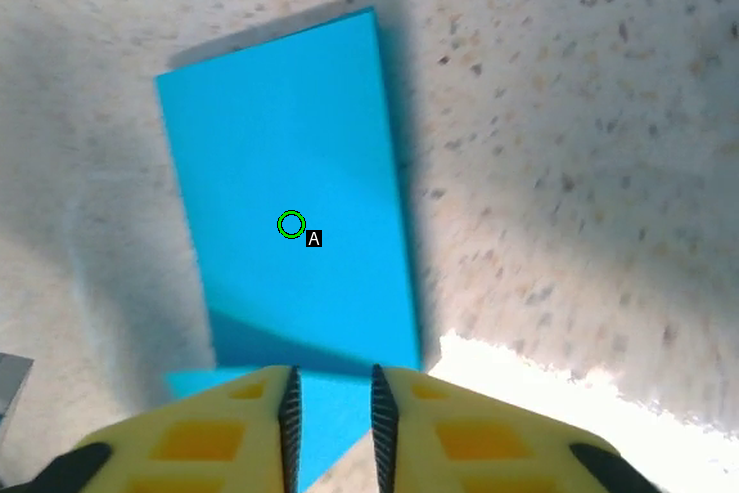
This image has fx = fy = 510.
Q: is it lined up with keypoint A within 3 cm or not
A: Yes
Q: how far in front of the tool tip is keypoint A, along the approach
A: 6.6 cm
